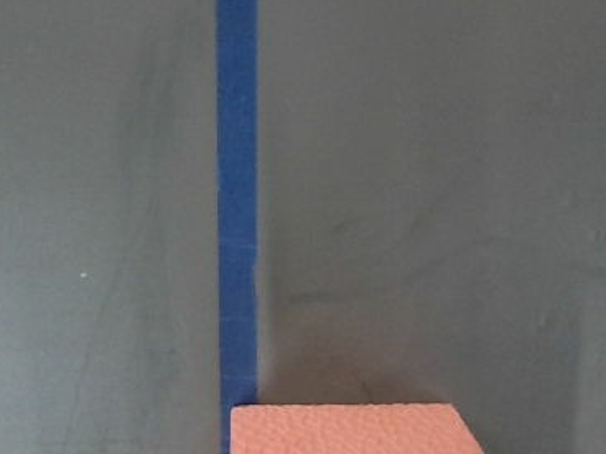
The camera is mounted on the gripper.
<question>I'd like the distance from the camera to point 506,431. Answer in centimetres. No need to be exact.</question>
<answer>In camera coordinates, point 506,431 has a depth of 21 centimeters.</answer>
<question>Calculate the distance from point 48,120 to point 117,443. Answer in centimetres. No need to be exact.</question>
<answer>The 3D distance between point 48,120 and point 117,443 comes to 9 centimeters.</answer>
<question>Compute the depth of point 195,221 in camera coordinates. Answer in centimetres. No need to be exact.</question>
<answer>The distance from the camera to point 195,221 is 19 centimeters.</answer>
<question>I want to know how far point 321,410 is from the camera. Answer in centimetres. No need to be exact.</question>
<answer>By my estimate, point 321,410 is 20 centimeters from the camera.</answer>
